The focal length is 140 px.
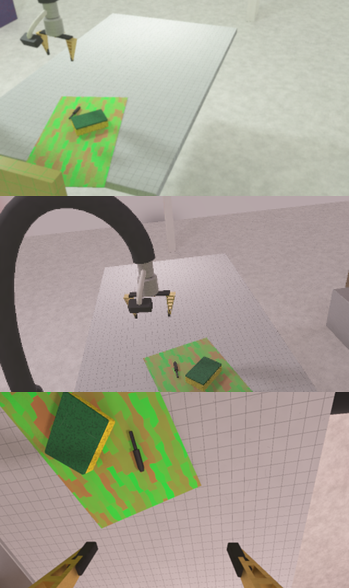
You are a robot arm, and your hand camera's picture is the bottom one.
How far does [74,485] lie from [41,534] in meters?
0.167

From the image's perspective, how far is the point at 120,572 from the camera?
1.227 ft

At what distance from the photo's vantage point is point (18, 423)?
23.3 cm

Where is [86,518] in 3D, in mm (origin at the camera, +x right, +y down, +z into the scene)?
(-191, 62, 309)

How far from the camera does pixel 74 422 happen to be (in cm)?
20.5

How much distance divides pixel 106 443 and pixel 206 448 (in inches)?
6.71

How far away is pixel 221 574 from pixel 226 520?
166mm

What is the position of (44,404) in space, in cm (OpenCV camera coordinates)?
(-20.3, -13.3, 22.2)

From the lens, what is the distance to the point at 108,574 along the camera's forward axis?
37.8 centimetres

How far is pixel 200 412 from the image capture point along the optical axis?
0.226m

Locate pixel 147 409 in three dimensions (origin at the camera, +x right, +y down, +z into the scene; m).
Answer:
(-0.042, -0.126, 0.222)

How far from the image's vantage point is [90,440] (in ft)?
0.702

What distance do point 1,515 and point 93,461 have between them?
0.269 m

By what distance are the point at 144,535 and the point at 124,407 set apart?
9.96 inches

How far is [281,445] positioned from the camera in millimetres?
243

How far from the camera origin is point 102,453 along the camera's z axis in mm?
251

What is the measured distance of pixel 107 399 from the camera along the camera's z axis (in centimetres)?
21.8
